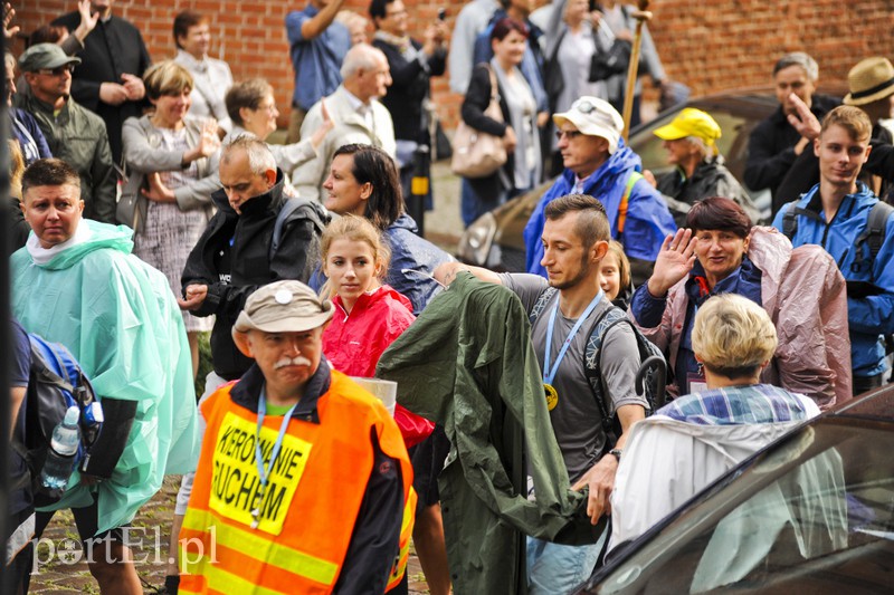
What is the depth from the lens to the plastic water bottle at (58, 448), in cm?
842.0
